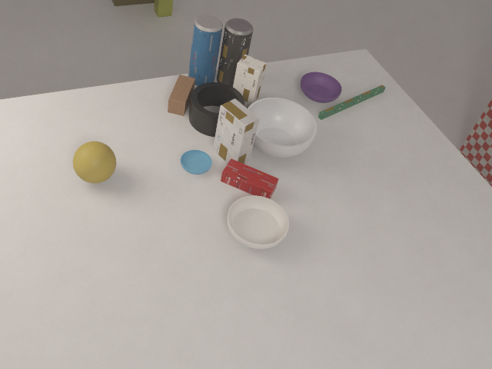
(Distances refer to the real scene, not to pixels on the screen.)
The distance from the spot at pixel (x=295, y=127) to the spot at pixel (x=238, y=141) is 0.17 m.
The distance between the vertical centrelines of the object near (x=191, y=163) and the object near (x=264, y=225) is 0.16 m.
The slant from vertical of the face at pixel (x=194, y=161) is 90°.
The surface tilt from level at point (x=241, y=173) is 0°.
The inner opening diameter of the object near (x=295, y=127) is 0.12 m.
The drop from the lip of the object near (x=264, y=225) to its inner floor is 0.02 m.
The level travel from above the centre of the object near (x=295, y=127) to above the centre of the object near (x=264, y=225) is 0.21 m.
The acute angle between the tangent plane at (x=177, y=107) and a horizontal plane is 90°.
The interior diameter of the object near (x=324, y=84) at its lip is 0.08 m.
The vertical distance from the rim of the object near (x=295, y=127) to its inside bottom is 0.05 m.
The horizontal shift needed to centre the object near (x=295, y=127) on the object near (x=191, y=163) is 0.16 m.
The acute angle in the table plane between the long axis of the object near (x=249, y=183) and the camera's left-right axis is 23°.
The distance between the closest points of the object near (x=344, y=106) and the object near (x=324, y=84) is 0.01 m.
